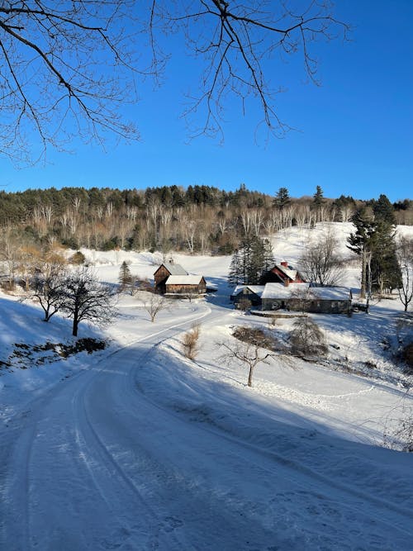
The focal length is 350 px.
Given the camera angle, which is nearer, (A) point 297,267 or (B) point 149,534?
(B) point 149,534

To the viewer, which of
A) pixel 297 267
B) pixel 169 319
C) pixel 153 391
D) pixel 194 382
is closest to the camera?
pixel 153 391

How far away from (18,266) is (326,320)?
1888 inches

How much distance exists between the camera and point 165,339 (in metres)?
32.3

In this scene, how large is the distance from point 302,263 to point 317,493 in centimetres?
6940

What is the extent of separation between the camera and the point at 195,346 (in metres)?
29.4

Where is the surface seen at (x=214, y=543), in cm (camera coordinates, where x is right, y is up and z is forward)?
(7, -247, 322)

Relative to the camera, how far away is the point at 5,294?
4869 cm

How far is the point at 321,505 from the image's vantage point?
12.7ft

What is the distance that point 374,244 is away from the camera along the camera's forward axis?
57.0 m

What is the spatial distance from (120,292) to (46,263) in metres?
16.6

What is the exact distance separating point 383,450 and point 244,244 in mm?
69540

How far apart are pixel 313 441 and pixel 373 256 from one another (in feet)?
201

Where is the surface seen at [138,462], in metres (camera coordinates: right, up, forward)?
(-1.08, -2.96, 5.55)

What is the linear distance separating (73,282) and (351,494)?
27927 millimetres

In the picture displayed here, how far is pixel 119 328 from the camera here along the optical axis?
38.1 meters

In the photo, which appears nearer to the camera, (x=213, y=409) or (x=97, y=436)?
(x=97, y=436)

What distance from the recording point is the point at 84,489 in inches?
178

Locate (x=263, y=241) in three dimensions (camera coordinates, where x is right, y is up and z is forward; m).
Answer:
(12.60, 7.54, 78.00)

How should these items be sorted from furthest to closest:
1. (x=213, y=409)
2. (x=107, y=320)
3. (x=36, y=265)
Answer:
(x=36, y=265) → (x=107, y=320) → (x=213, y=409)

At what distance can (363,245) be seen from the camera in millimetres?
58781

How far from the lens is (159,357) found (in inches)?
947

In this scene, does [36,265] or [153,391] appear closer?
[153,391]
